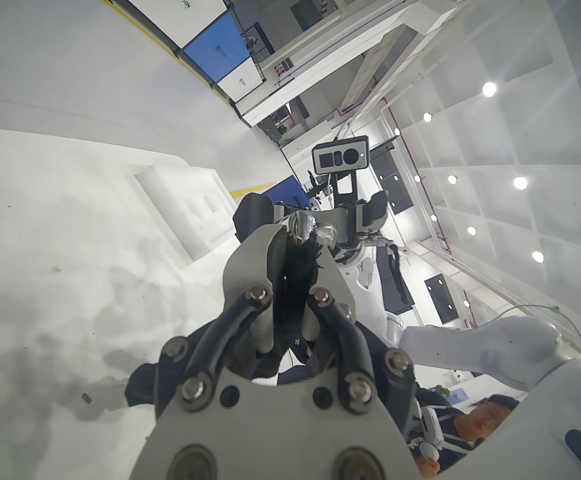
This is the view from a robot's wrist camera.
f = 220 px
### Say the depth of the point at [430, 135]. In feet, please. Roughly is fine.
18 ft

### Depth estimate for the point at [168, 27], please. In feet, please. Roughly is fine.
9 ft

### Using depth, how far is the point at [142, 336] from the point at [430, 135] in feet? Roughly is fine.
24 ft

